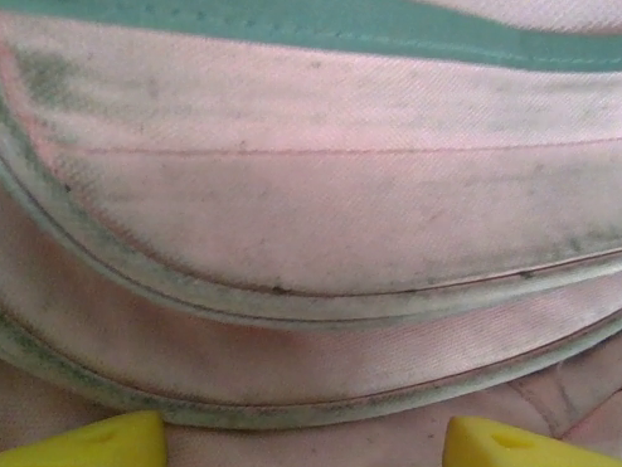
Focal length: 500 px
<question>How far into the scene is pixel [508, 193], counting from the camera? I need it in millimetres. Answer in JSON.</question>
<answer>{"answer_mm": 110}</answer>
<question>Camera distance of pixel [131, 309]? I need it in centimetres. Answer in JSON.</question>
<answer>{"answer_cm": 8.9}</answer>
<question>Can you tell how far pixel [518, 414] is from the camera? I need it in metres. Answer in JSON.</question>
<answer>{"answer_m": 0.122}</answer>
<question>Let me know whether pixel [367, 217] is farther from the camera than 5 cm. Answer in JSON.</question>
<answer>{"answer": true}</answer>
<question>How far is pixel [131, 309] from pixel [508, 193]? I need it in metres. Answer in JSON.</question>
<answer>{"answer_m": 0.082}</answer>
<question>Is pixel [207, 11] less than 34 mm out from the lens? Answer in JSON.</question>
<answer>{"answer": false}</answer>
